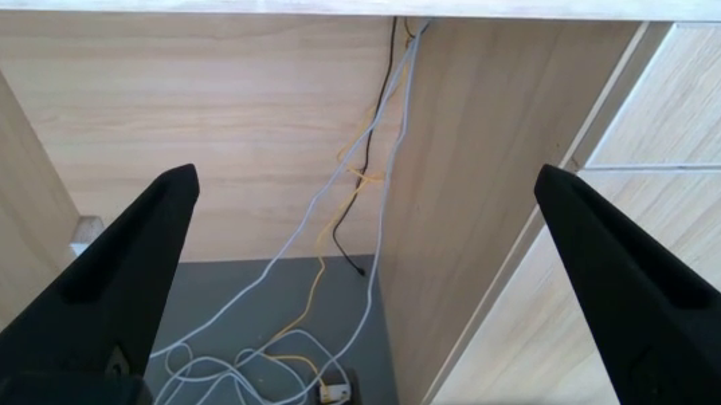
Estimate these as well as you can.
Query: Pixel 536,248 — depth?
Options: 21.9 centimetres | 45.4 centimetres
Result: 45.4 centimetres
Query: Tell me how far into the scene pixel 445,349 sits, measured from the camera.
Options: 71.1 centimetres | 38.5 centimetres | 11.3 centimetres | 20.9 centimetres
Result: 71.1 centimetres
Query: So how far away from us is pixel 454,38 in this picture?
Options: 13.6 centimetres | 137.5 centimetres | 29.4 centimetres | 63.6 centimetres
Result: 63.6 centimetres
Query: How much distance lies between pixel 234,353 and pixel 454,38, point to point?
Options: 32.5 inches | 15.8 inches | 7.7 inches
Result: 32.5 inches
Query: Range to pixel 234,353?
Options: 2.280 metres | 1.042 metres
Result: 1.042 metres
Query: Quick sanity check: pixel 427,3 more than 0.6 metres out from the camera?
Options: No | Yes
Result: No
